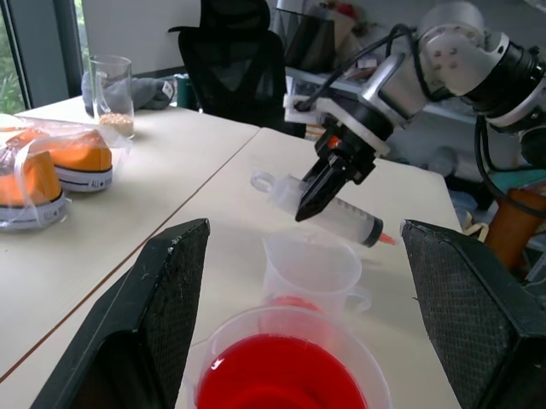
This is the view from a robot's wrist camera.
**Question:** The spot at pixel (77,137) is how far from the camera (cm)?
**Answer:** About 38.3 cm.

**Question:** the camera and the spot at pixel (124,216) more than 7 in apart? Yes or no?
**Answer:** Yes.

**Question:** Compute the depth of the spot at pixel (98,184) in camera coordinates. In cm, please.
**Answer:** About 41.3 cm.

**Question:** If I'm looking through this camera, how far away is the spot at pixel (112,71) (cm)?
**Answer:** About 52.9 cm.

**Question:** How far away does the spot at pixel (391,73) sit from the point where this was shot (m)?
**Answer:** About 0.297 m.

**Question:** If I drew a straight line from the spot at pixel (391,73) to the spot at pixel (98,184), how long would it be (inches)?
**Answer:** About 13.9 in.

